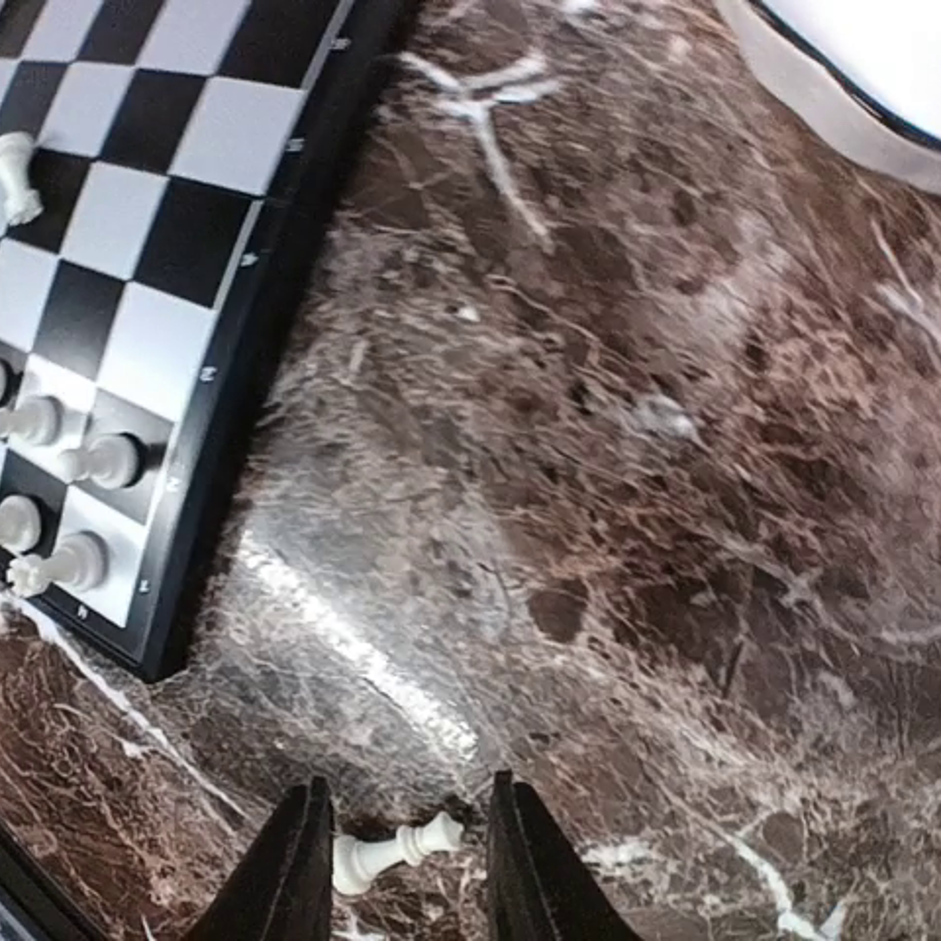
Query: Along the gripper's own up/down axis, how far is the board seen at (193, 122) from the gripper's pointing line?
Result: 4.1 inches up
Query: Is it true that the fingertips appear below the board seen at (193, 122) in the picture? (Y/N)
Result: Y
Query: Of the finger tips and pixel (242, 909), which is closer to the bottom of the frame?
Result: pixel (242, 909)
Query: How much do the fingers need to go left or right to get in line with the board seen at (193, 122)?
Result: 2.4 inches left
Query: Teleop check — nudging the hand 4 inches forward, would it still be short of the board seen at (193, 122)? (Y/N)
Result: Y
